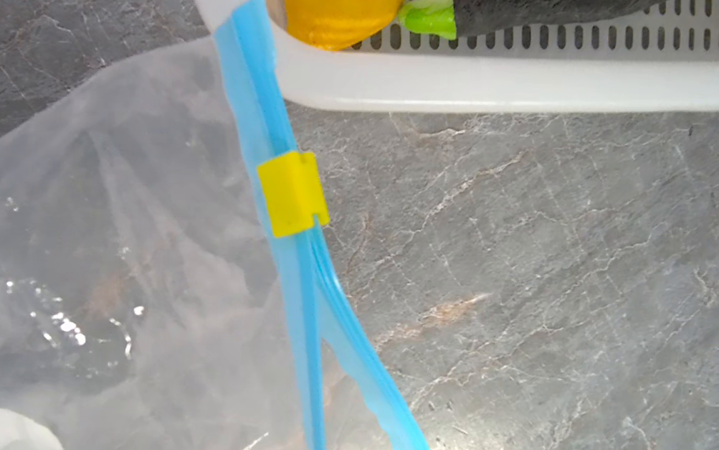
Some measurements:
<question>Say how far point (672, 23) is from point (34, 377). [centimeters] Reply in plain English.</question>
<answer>The straight-line distance between point (672, 23) and point (34, 377) is 35.4 centimeters.</answer>
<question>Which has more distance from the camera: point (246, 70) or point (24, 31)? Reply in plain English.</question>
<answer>Of the two, point (24, 31) and point (246, 70), the farther is point (24, 31).</answer>
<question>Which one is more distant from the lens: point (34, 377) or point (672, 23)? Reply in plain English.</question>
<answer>From the camera's viewpoint, the farther of point (34, 377) and point (672, 23) is point (672, 23).</answer>
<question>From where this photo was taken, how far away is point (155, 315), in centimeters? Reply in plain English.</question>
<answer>The distance from the camera to point (155, 315) comes out to 21.2 centimeters.</answer>
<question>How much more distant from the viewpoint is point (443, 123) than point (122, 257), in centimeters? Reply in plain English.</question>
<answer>Relative to point (122, 257), point (443, 123) is further back by 4.2 centimeters.</answer>
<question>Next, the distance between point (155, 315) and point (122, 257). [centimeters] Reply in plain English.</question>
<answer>distance from point (155, 315) to point (122, 257) is roughly 2.9 centimeters</answer>
